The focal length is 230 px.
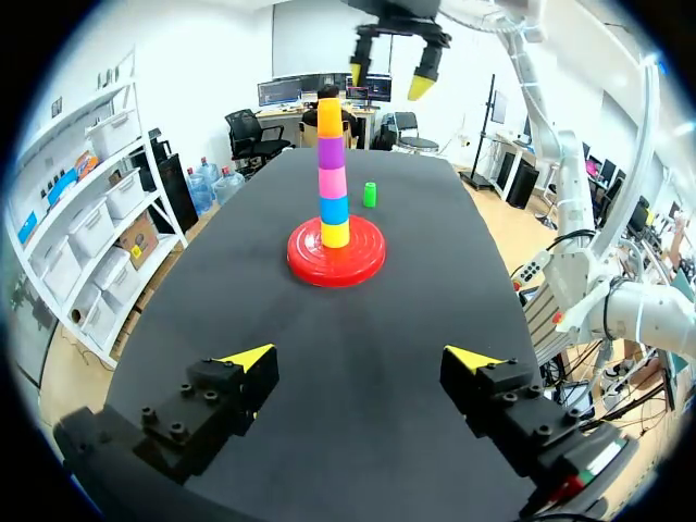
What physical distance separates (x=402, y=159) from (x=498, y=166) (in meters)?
1.985

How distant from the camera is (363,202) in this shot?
0.520 metres

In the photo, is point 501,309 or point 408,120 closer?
point 501,309

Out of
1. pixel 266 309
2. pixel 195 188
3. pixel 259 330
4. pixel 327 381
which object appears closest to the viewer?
pixel 327 381

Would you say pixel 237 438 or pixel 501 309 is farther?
pixel 501 309

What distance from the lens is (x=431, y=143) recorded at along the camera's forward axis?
5.242 ft

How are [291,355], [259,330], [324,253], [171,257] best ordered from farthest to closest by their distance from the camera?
[171,257]
[324,253]
[259,330]
[291,355]

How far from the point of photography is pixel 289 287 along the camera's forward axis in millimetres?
345

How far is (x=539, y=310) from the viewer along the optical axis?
480 millimetres

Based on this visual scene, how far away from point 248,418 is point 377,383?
0.690 ft

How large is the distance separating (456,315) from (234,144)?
2.253m

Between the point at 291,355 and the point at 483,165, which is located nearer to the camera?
the point at 291,355

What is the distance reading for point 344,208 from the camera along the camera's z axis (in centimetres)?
33.6

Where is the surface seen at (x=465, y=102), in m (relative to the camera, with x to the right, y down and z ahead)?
(1.243, -1.888, 1.942)

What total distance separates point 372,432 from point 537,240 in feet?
6.796

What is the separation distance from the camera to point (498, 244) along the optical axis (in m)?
1.463

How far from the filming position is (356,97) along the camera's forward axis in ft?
6.389

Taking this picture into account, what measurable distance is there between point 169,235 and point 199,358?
164.9 centimetres

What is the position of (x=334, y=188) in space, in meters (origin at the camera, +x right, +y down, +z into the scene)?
(-0.034, -0.108, 0.309)

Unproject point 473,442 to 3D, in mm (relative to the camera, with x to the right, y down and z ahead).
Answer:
(134, 207, 183)

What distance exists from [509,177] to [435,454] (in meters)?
2.396

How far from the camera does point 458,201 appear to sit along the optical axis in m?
0.570

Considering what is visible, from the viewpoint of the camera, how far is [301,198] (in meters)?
0.544
